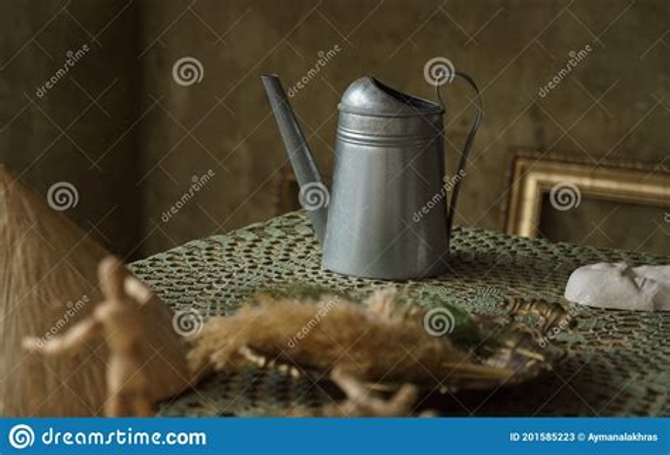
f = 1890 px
What distance is the watering can spout at (298, 157) from the camera at? Reply in plain English.
Answer: The distance from the camera to the watering can spout at (298, 157) is 2.18 m.
Which sits in front relative to the camera, the watering can handle at (465, 147) or the wooden mannequin figure at (116, 338)? Reply in plain English.
Answer: Checking the watering can handle at (465, 147) against the wooden mannequin figure at (116, 338), the one with less depth is the wooden mannequin figure.
Check whether the metal watering can at (378, 180) lies at a greater depth than the spot at (65, 337). (yes/no)
Answer: yes
Distance between the watering can spout at (298, 157) and the wooden mannequin figure at (116, 338) please
Reply in plain English.
Answer: Measured in 3D, the distance from the watering can spout at (298, 157) to the wooden mannequin figure at (116, 338) is 0.57 m.
Measure the dried grass bundle at (337, 342) to the metal watering can at (378, 180), straight line. Reply in plain English.
Answer: Measured in 3D, the distance from the dried grass bundle at (337, 342) to the metal watering can at (378, 180) is 0.44 m.
What distance separates the watering can lid at (383, 101) from the camera? Reply in plain English.
Answer: In this image, the depth of the watering can lid at (383, 101) is roughly 2.08 m.
Give me the depth of the dried grass bundle at (337, 342). Reply in plain English.
Answer: In this image, the depth of the dried grass bundle at (337, 342) is roughly 1.67 m.
What's the straight distance from the watering can lid at (383, 101) over to the watering can handle at (465, 147)? Reply in plain English.
Answer: A straight line from the watering can lid at (383, 101) to the watering can handle at (465, 147) would be 0.15 m long.
